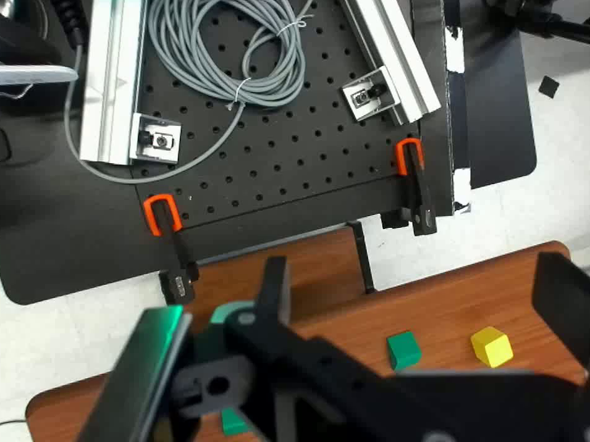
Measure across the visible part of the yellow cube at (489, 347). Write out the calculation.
Physical span ~ 4.1 cm
Opposite edges: (474, 354), (509, 340)
Span in pixels = sqrt((509 - 474)**2 + (354 - 340)**2) = 38 px
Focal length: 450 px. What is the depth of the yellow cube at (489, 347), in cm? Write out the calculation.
Distance from the camera = focal length * physical span / span in pixels = 450 * 4.1 / 38 = 48.6 cm
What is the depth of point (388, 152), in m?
0.481
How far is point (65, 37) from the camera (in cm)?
39.8
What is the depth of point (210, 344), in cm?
11.1
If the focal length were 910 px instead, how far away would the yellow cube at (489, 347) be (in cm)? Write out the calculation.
Distance from the camera = focal length * physical span / span in pixels = 910 * 4.1 / 38 = 98.2 cm
